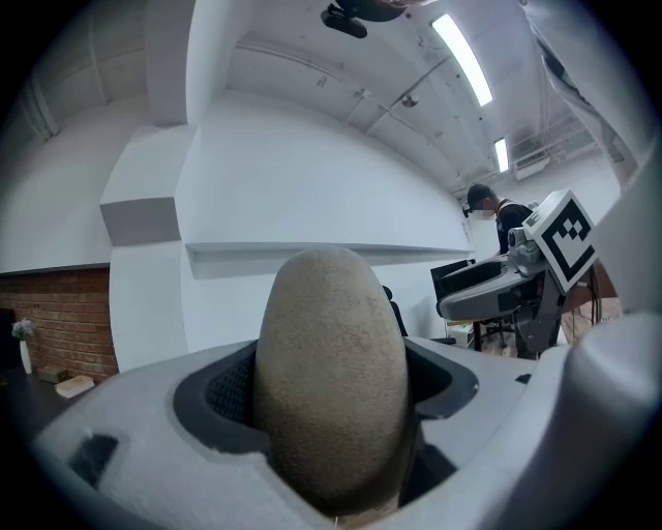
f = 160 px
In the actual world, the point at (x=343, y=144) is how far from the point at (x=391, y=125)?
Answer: 3 ft
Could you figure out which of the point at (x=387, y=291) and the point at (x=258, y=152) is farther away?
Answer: The point at (x=387, y=291)
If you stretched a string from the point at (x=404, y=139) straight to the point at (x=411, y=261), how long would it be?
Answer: 6 ft
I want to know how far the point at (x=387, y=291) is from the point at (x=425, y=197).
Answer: 6 ft
